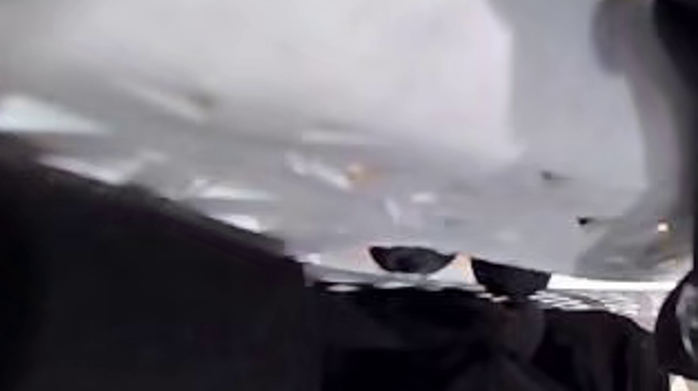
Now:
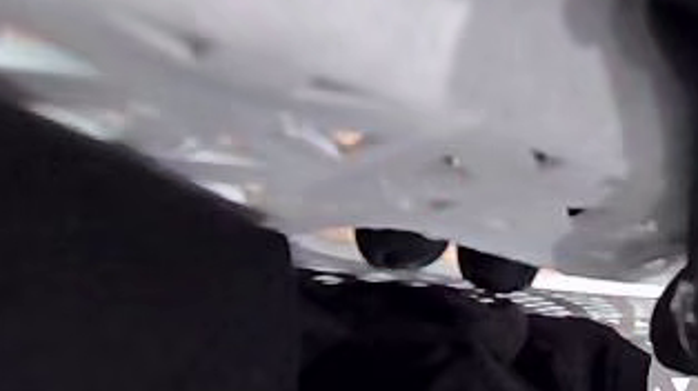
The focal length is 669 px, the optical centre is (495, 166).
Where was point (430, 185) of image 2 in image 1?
moved
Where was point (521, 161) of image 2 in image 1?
moved
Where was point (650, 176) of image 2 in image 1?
moved
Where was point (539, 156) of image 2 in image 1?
moved
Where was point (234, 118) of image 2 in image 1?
moved
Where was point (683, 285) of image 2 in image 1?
on the gripper
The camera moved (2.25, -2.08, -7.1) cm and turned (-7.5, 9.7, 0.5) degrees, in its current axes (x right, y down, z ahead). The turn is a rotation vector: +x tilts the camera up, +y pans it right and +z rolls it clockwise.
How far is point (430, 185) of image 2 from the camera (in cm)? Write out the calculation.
Same point in image 1: it moved, so can't triangulate
Depth by eye ≈ 8.2 cm
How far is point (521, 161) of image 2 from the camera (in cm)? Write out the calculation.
Same point in image 1: it moved, so can't triangulate
Depth by eye ≈ 7.4 cm
